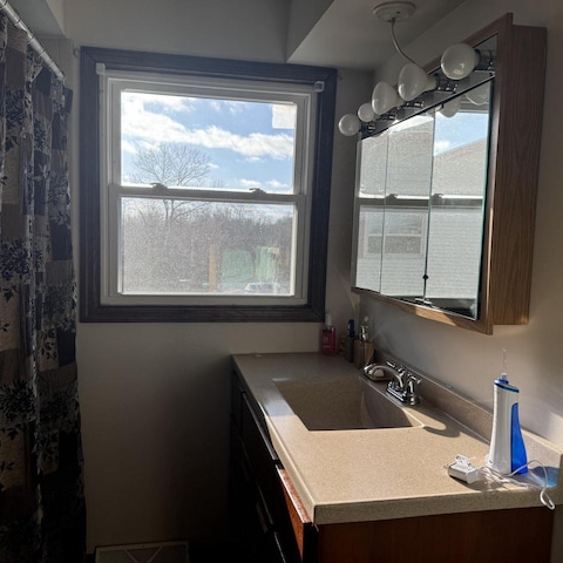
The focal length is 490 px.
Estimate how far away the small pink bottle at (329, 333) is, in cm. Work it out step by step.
Endpoints: (328, 312), (328, 355)
True span: about 19.5 cm
Span in pixels = 355 - 312 = 43 px
Distance = focal length * true span / span in pixels = 490 * 19.5 / 43 = 222.2 cm
